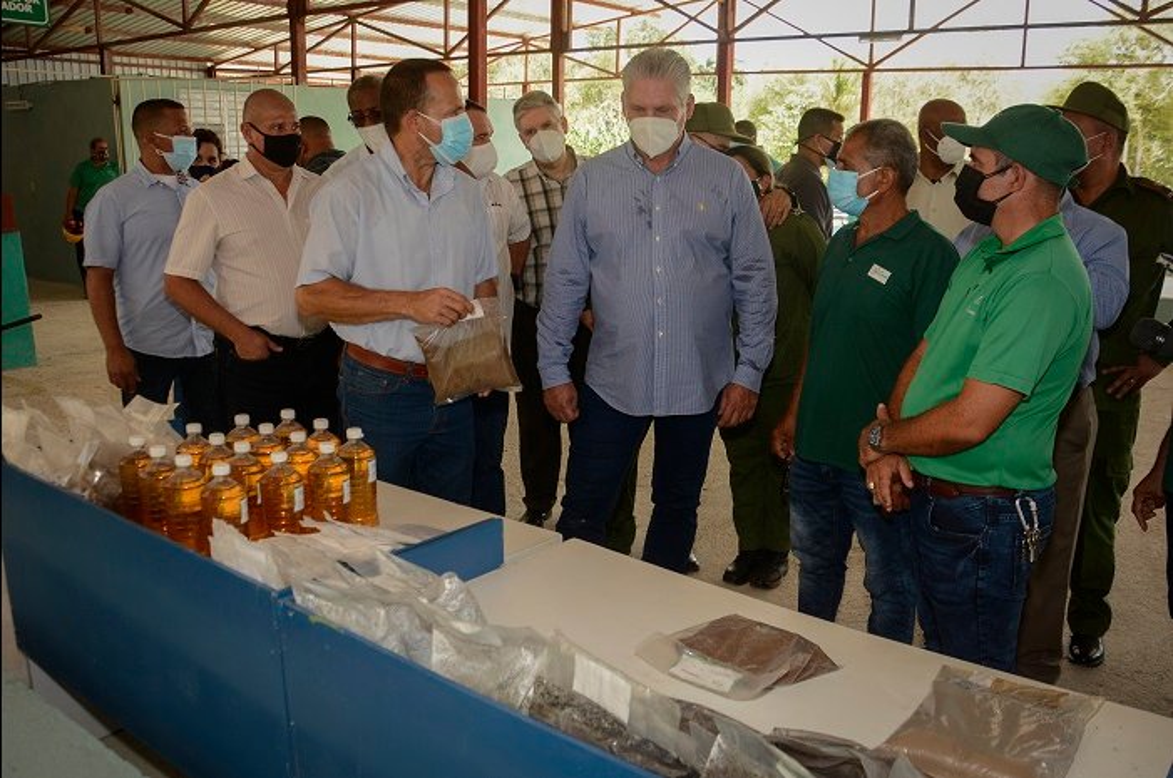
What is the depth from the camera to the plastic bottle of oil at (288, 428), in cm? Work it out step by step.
Edges: (288, 408), (304, 437)
Actual span parallel to the image plane ≈ 7.1 cm
Apparent span = √((304 - 288)² + (437 - 408)²) = 33 px
Focal length ≈ 960 px
Distance from the camera = focal length · actual span / apparent span = 960 · 7.1 / 33 = 206.5 cm
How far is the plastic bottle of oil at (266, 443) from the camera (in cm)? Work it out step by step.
Edges: (268, 422), (263, 470)
Actual span parallel to the image plane ≈ 9.7 cm
Apparent span = √((268 - 263)² + (470 - 422)²) = 48 px
Distance from the camera = focal length · actual span / apparent span = 960 · 9.7 / 48 = 194.0 cm
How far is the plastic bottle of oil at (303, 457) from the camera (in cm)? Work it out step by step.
Edges: (295, 429), (304, 480)
Actual span parallel to the image plane ≈ 10.1 cm
Apparent span = √((304 - 295)² + (480 - 429)²) = 52 px
Distance from the camera = focal length · actual span / apparent span = 960 · 10.1 / 52 = 186.5 cm
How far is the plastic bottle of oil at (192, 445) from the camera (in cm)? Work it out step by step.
Edges: (187, 423), (200, 468)
Actual span parallel to the image plane ≈ 9.5 cm
Apparent span = √((200 - 187)² + (468 - 423)²) = 47 px
Distance from the camera = focal length · actual span / apparent span = 960 · 9.5 / 47 = 194.0 cm
